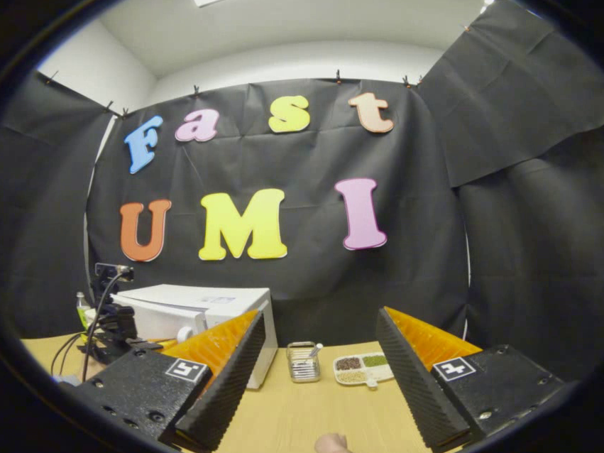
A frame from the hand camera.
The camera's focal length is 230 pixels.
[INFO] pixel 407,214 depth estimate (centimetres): 86.0
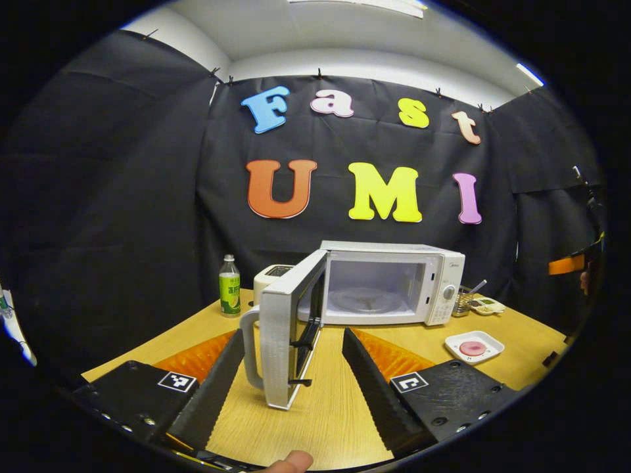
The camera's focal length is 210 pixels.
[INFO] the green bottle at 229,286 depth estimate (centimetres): 51.7
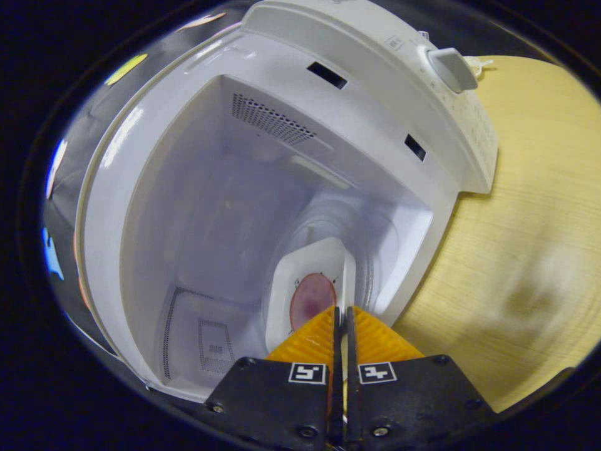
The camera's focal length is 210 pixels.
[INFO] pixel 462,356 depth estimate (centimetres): 9.0
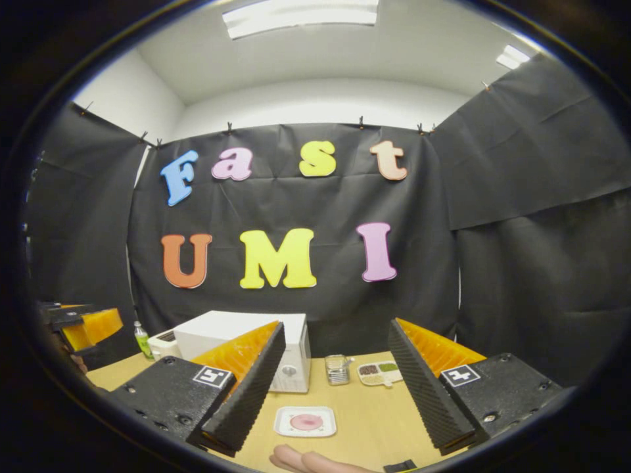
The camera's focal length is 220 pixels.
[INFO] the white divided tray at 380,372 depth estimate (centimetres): 60.0
